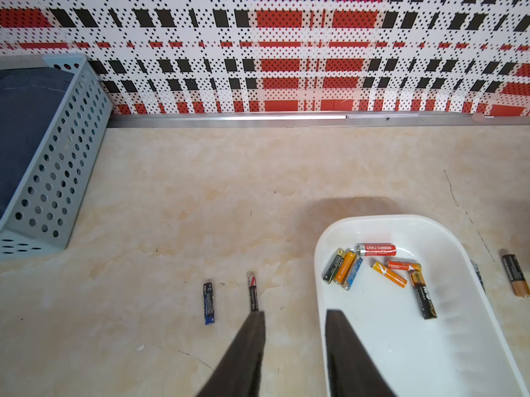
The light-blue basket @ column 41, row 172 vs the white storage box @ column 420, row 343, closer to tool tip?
white storage box
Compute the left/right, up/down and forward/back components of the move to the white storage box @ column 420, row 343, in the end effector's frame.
5.7 inches right / 6.6 inches down / 3.7 inches forward
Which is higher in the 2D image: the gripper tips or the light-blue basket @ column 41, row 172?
the light-blue basket @ column 41, row 172
